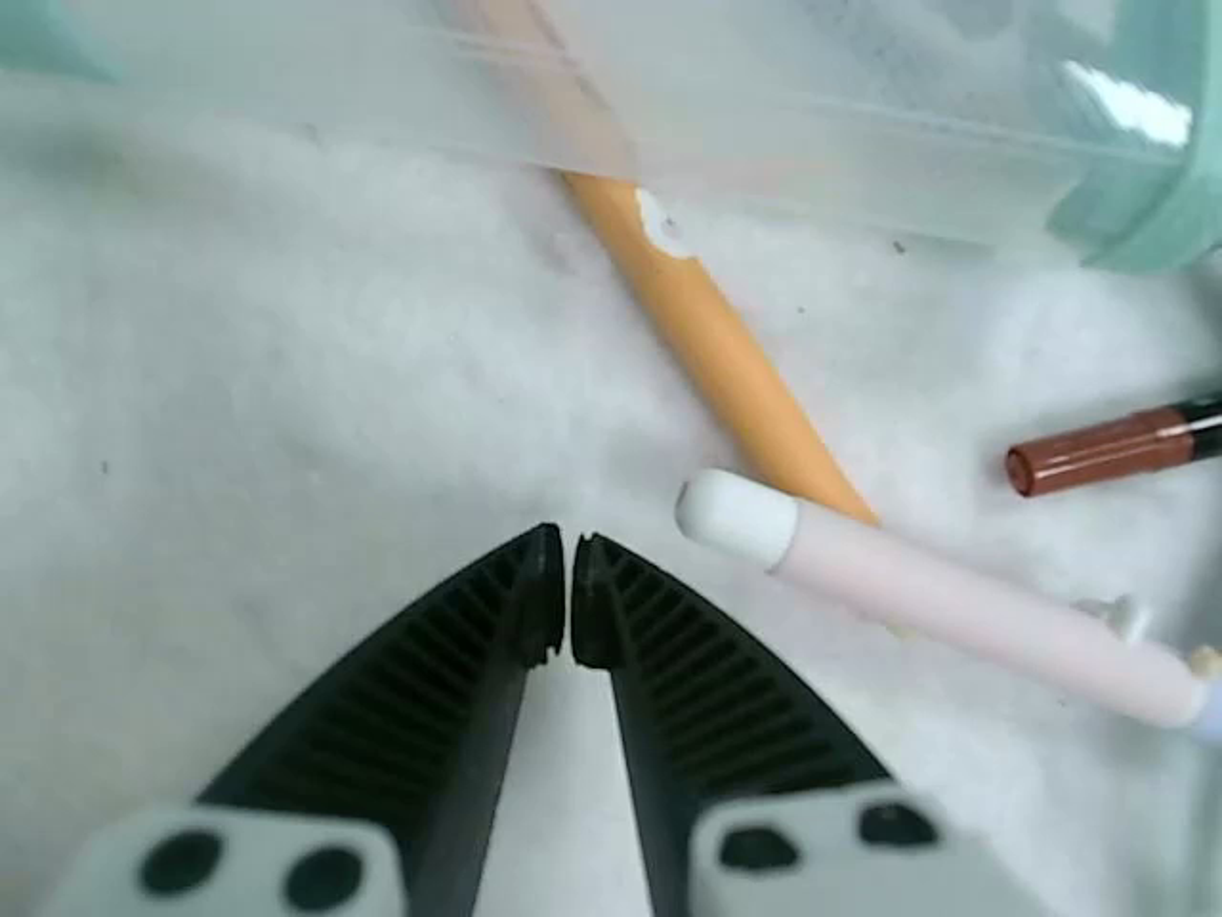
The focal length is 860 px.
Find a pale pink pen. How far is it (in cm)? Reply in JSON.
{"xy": [833, 554], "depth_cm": 14.4}
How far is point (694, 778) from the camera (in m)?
0.09
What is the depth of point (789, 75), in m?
0.16
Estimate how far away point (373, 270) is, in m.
0.16
